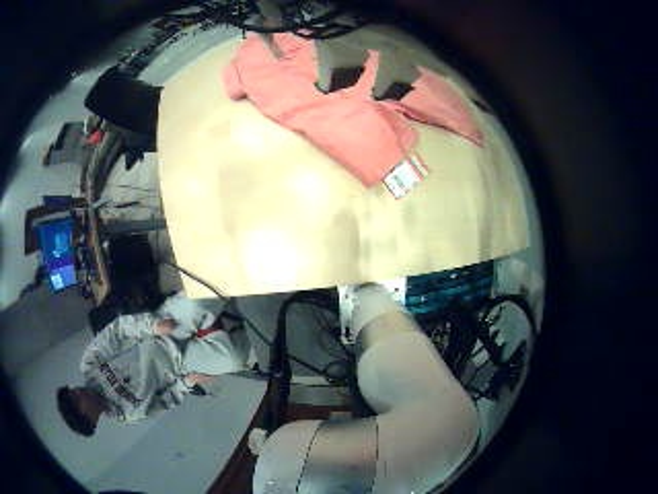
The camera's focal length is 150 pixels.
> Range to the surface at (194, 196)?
11.5 in.
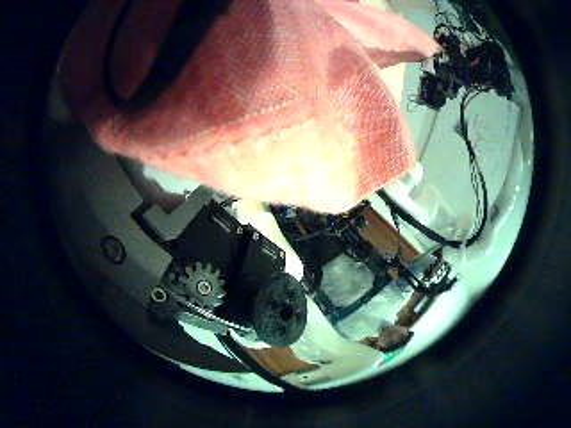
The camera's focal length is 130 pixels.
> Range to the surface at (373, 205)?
53.7 in.
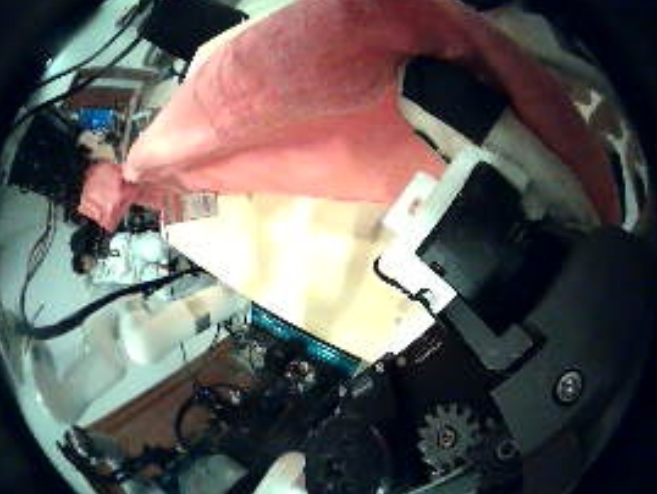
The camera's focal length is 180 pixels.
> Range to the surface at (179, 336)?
11.5 in.
